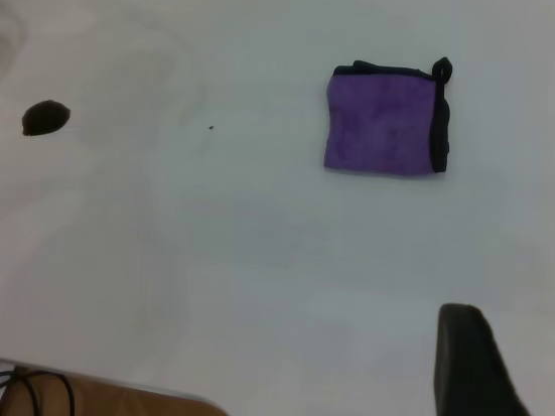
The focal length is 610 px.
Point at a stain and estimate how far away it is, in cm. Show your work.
Location: (47, 116)
Endpoints: (22, 122), (69, 112)
Size in pixels = √((69 − 22)² + (122 − 112)²) = 48 px
Real size ≈ 4.6 cm
Depth = focal length × real size / size in pixels = 610 × 4.6 / 48 = 58.5 cm
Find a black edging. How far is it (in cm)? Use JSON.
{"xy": [441, 71], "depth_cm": 61.1}
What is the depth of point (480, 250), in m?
0.508
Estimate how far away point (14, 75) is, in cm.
63.4
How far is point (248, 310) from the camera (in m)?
0.490
